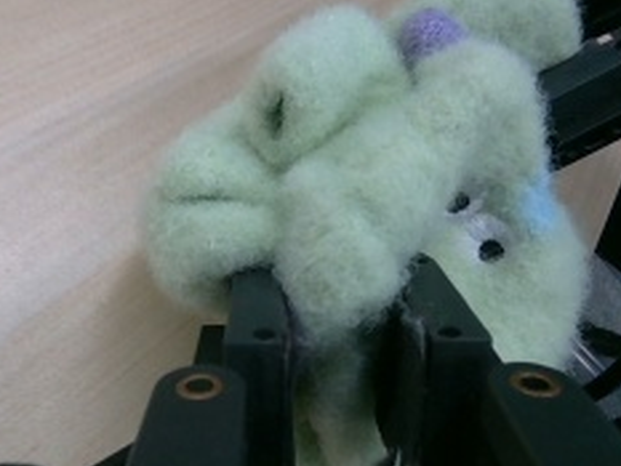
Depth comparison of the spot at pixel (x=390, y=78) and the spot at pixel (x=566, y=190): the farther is the spot at pixel (x=566, y=190).
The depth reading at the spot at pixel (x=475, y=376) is 7.3 cm.
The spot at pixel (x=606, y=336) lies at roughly 111.6 cm from the camera.
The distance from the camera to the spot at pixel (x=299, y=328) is 8.5 cm.
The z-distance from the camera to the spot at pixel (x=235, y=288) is 8.5 cm.
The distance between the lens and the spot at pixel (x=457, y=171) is 10.3 cm.
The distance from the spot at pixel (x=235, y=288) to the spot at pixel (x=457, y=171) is 4.5 cm.
